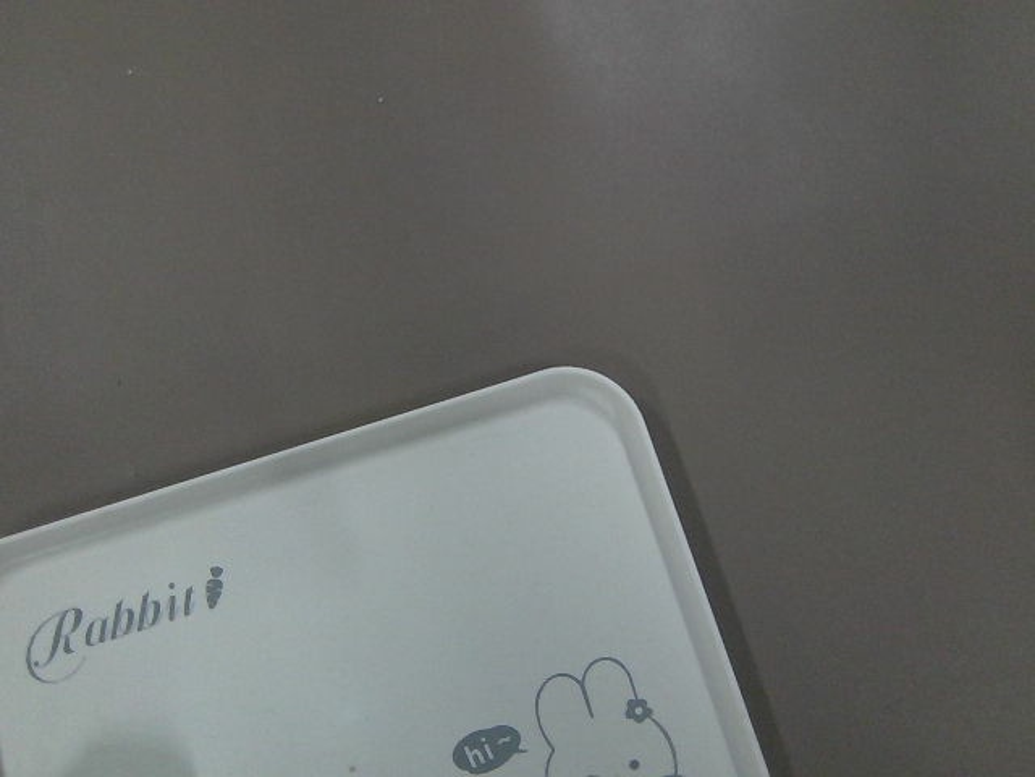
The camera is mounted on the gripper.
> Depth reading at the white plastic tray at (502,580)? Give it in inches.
12.5 inches
